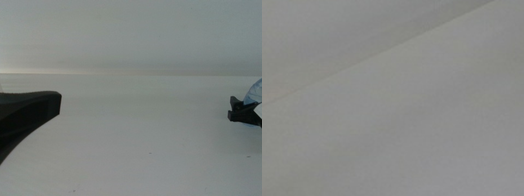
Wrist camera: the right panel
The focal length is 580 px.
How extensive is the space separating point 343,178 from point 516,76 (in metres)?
0.219

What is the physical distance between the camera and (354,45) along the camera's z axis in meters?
0.753

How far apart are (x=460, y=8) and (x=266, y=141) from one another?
32.1 centimetres

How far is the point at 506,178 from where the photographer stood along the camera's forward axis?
0.557 m

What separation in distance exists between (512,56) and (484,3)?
17.5cm

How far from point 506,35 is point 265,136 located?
0.294 meters

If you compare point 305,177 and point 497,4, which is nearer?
point 305,177

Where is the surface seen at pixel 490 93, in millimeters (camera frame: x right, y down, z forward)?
(106, -5, 634)

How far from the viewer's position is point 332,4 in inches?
27.57

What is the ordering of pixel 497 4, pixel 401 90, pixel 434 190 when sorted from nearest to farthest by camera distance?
pixel 434 190, pixel 401 90, pixel 497 4

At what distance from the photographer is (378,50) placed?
777mm

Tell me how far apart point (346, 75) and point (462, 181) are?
20.3 centimetres

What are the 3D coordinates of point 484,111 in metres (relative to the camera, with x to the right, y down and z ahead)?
(0.097, 0.014, 0.618)

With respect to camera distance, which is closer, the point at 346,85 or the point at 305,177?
the point at 305,177

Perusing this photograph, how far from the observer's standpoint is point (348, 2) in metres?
0.707

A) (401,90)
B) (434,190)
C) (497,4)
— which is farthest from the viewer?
(497,4)

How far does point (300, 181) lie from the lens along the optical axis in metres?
0.594

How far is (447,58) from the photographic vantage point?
0.683 m

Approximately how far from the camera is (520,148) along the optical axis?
1.895ft

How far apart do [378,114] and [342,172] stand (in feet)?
0.262

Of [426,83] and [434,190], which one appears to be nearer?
[434,190]

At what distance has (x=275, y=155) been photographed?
0.621 metres

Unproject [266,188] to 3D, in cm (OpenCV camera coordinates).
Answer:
(-11.9, 8.7, 59.3)
